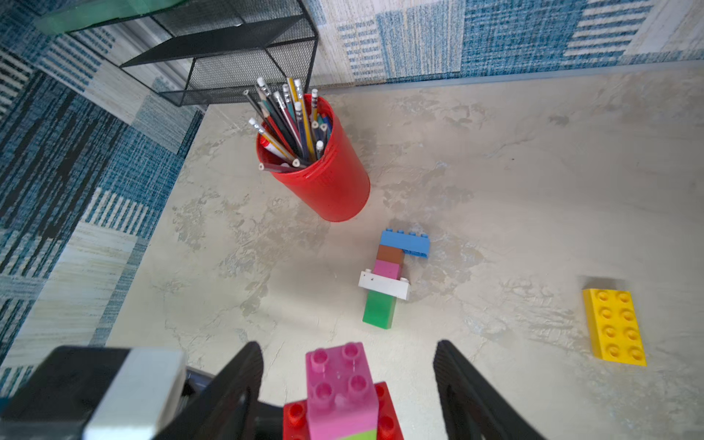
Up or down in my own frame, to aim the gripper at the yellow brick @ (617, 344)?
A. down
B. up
A. down
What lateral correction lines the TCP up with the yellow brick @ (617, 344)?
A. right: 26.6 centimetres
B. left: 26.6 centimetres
A. right: 26.6 centimetres
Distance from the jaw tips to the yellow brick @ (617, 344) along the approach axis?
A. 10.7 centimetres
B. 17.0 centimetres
A. 10.7 centimetres
